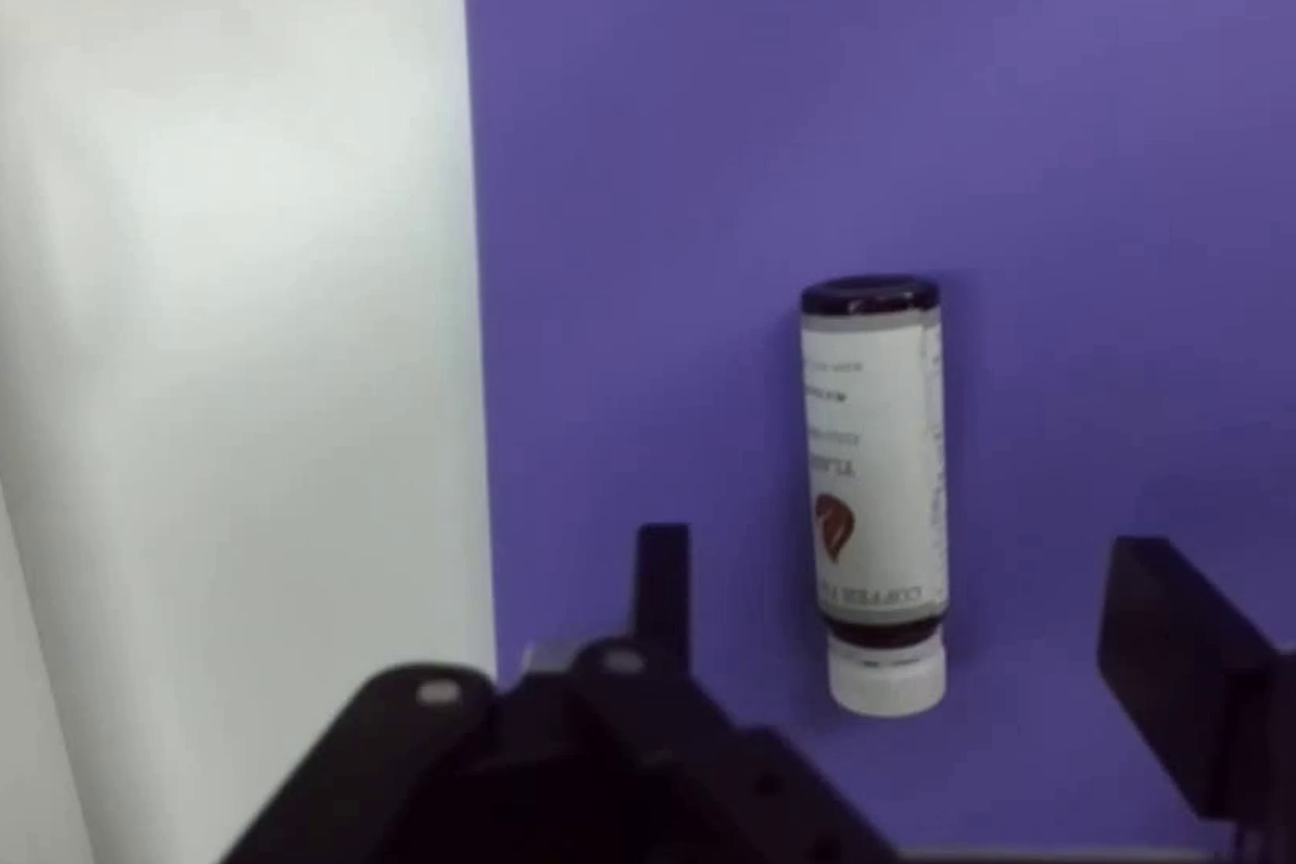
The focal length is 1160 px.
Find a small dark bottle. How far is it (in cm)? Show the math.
Pixel: (880, 475)
Edges: (868, 278), (889, 717)
Size in the image = √((889 − 868)² + (717 − 278)²) = 440 px
Actual size ≈ 8.4 cm
Depth = focal length × actual size / size in the image = 1160 × 8.4 / 440 = 22.1 cm
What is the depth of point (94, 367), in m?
0.23
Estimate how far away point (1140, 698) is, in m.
0.15
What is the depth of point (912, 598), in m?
0.21
